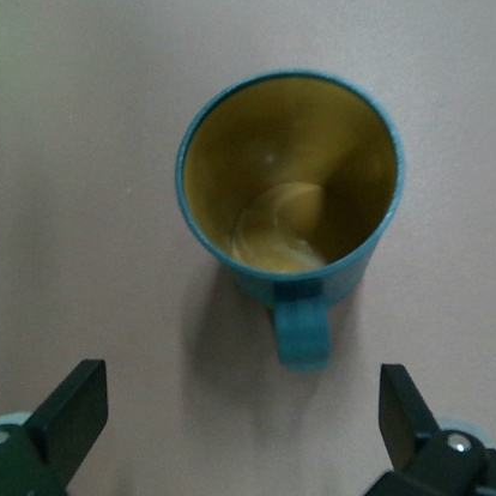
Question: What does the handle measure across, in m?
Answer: about 0.018 metres

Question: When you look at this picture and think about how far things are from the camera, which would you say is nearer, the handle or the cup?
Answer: the handle

